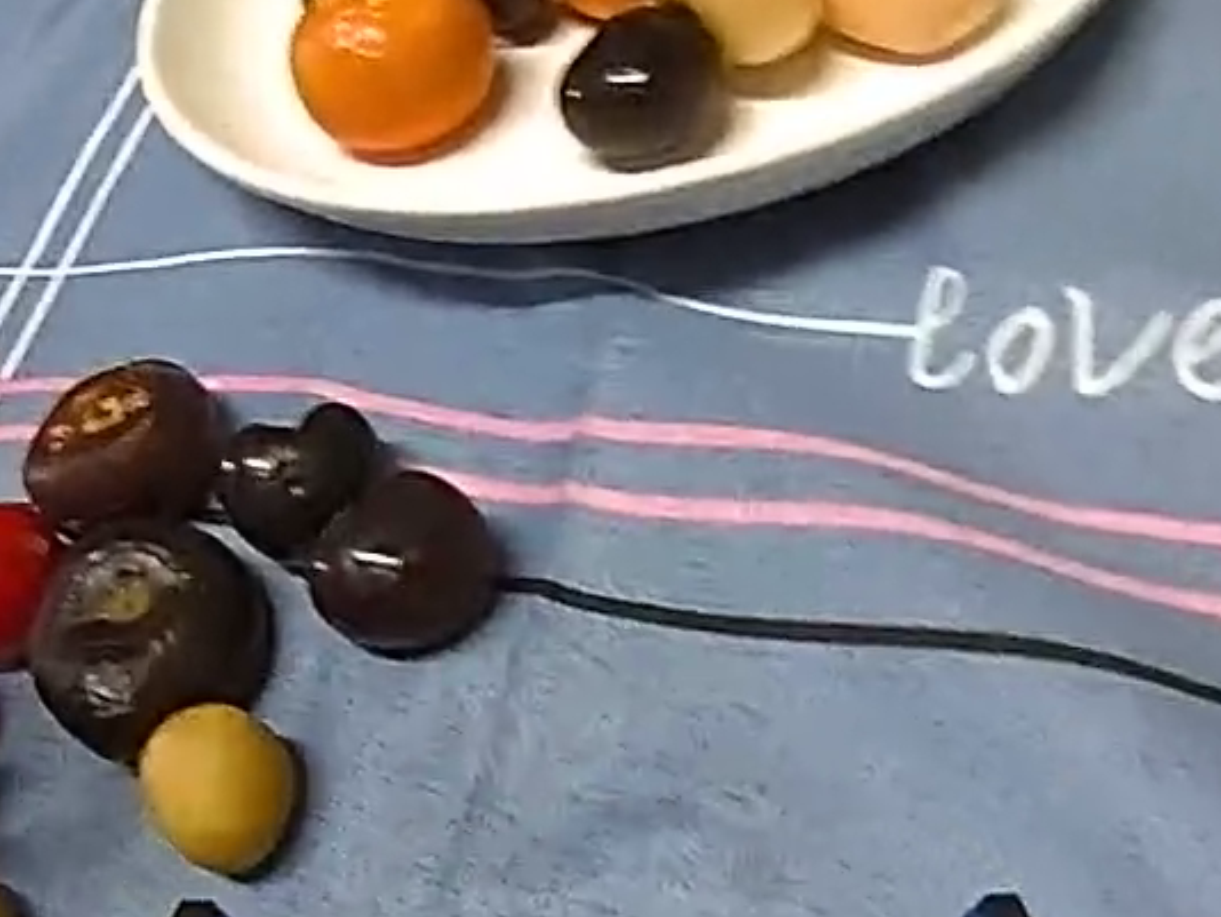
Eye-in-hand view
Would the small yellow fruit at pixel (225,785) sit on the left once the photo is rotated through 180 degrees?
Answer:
no
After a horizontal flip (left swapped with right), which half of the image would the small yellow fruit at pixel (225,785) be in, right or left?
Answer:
right
